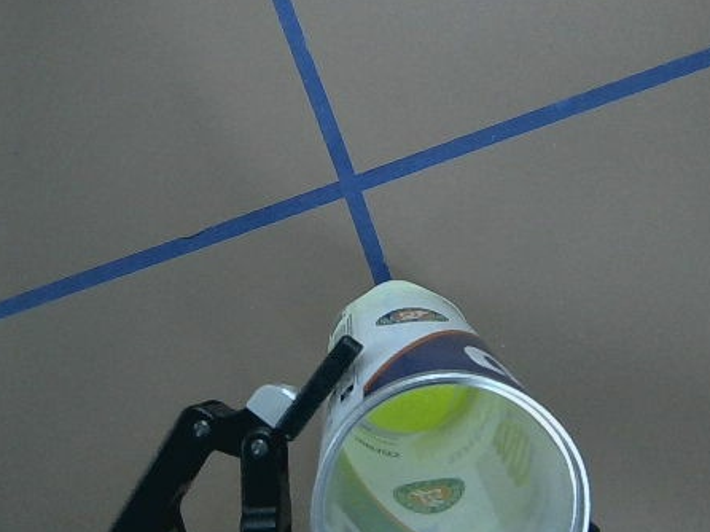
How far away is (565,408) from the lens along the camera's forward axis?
0.411 metres

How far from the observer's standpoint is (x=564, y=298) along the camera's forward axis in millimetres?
408

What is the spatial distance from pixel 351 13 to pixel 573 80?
12.9 cm

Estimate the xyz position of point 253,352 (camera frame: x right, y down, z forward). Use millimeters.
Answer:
(-57, 49, 423)

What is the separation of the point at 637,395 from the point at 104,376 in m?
0.299

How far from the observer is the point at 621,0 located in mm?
397

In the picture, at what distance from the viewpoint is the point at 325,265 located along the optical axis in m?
0.417

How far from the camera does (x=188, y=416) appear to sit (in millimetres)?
343

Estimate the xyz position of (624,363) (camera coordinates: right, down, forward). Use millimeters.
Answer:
(147, 53, 407)

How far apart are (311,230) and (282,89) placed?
0.081 meters

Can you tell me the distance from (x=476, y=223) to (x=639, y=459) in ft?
0.509

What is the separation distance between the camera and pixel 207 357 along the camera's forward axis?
1.394ft

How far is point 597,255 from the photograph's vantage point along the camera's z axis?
40.5 centimetres

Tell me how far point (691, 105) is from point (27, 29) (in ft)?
1.244

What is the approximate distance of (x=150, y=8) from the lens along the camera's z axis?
417mm

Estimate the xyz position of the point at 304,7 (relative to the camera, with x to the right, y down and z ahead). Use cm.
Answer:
(-2.8, -14.7, 41.1)

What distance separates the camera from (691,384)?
40.5cm

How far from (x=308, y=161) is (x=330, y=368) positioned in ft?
0.422
